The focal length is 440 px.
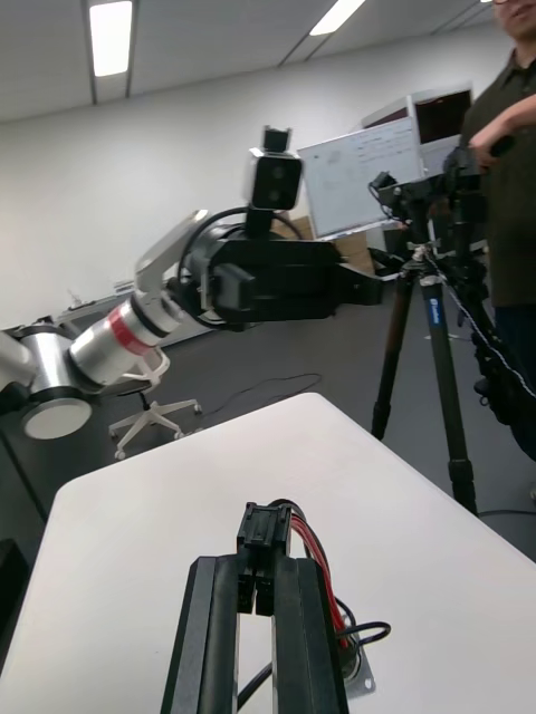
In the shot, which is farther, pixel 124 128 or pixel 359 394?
pixel 124 128

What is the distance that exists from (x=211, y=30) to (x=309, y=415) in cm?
393.0

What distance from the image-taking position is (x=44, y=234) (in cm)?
447.2

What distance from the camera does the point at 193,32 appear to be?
364.6 centimetres

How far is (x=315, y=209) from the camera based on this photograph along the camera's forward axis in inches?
169.34

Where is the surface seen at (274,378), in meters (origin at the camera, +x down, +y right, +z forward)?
(0.160, 0.095, 3.421)

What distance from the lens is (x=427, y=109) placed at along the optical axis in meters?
4.60

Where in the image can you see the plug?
(266, 530)

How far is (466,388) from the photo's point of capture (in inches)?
97.58

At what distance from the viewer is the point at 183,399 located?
3.46 metres

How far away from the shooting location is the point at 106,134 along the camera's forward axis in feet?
14.62

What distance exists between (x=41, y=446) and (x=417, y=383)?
107.22 inches

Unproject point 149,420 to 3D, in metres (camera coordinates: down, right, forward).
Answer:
(0.425, -0.773, 3.012)

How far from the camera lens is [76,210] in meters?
4.51

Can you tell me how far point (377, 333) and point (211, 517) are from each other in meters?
3.19

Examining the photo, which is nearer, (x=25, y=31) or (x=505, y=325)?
(x=505, y=325)

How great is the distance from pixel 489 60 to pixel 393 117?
70.06 inches
